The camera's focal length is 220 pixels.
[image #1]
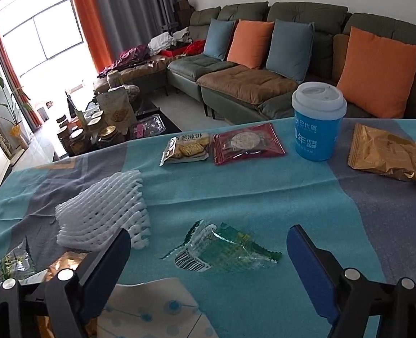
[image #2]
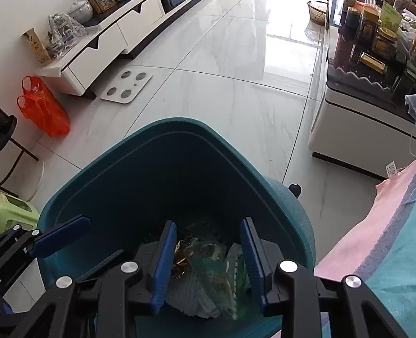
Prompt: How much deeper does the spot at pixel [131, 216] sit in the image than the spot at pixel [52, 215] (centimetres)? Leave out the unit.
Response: 8.9

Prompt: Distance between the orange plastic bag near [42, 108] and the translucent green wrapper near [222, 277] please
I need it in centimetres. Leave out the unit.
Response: 128.9

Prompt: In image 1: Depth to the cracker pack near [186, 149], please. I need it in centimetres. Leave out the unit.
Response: 26.5

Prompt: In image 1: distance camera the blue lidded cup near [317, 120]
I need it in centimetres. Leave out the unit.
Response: 19.4

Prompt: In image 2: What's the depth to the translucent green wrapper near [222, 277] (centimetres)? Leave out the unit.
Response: 24.4

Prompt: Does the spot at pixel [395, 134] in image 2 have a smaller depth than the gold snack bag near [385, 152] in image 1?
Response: no

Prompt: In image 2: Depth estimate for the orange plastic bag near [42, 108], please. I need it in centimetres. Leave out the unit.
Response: 96.0

